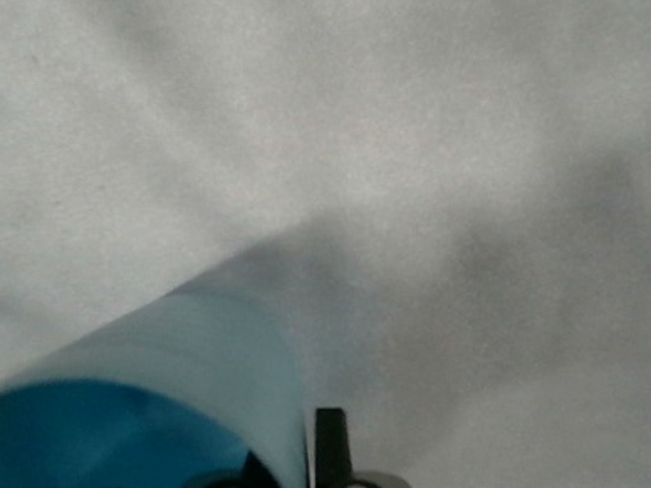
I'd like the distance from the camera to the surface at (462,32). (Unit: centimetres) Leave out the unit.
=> 18.1
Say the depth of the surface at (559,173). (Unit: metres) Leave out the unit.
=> 0.185
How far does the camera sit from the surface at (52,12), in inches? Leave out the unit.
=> 7.2
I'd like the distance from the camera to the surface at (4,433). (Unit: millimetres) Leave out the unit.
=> 154
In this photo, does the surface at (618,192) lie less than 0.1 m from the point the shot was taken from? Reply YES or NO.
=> NO
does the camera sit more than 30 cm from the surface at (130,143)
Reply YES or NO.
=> NO
